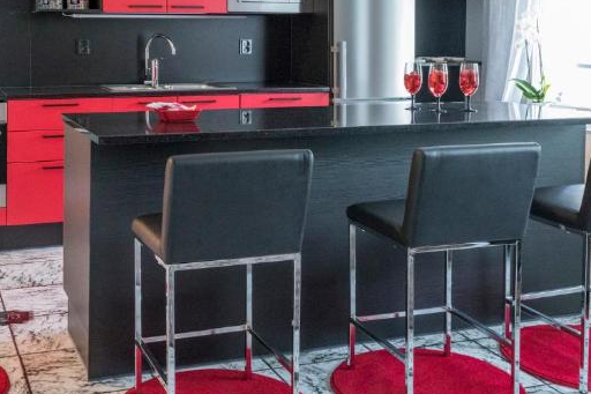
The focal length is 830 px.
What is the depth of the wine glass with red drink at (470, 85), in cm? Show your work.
Endpoints: (469, 61), (469, 109)
Real span ≈ 19.9 cm
Apparent span = 109 - 61 = 48 px
Depth = focal length × real span / apparent span = 830 × 19.9 / 48 = 344.1 cm
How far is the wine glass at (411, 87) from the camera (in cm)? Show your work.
Endpoints: (413, 61), (412, 108)
Real span ≈ 19.7 cm
Apparent span = √((413 - 412)² + (108 - 61)²) = 47 px
Depth = focal length × real span / apparent span = 830 × 19.7 / 47 = 347.9 cm
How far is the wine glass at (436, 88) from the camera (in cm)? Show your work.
Endpoints: (442, 61), (438, 110)
Real span ≈ 20.2 cm
Apparent span = √((442 - 438)² + (110 - 61)²) = 49 px
Depth = focal length × real span / apparent span = 830 × 20.2 / 49 = 342.2 cm
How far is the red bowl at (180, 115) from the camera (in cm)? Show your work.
Endpoints: (157, 115), (200, 113)
Real span ≈ 16.0 cm
Apparent span = √((200 - 157)² + (115 - 113)²) = 43 px
Depth = focal length × real span / apparent span = 830 × 16.0 / 43 = 308.8 cm
